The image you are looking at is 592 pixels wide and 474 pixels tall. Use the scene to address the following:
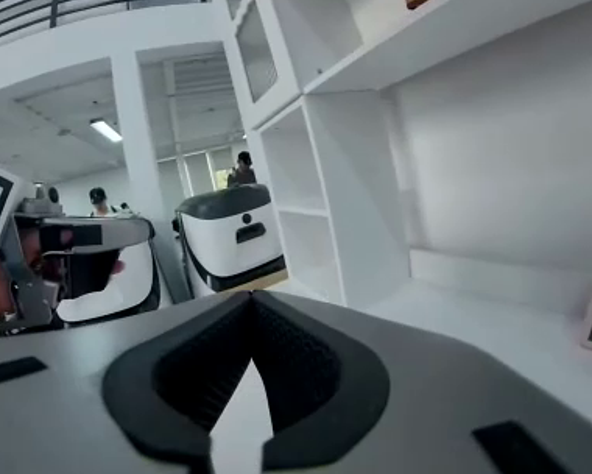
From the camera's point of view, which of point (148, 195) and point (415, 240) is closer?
point (415, 240)

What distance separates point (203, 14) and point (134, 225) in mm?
2391

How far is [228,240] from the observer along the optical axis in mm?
1133

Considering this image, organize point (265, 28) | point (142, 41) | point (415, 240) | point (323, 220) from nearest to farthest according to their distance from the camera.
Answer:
point (265, 28) < point (415, 240) < point (323, 220) < point (142, 41)

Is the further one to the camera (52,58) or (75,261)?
(52,58)

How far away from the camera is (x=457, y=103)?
43.1 centimetres

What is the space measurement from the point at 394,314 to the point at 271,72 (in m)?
0.641

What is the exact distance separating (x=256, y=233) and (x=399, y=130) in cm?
83.3

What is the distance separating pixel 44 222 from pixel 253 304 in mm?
196

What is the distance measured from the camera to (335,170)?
484 millimetres

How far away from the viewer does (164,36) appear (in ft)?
4.241

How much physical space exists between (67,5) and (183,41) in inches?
56.56

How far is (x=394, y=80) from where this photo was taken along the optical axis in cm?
46.4

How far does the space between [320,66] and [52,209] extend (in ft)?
1.776

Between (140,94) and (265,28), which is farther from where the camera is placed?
(140,94)

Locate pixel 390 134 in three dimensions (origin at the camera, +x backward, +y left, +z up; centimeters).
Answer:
(-62.5, -28.1, 27.9)

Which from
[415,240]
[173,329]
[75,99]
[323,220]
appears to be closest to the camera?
[173,329]

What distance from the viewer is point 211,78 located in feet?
8.270

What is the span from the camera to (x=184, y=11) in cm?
130.4

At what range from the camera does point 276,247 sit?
128.9cm

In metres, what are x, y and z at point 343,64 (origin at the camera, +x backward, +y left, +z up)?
(-0.315, -0.088, 0.270)

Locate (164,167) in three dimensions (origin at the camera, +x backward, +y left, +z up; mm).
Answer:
(-4440, 2859, 1415)

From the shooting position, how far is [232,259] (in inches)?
45.51
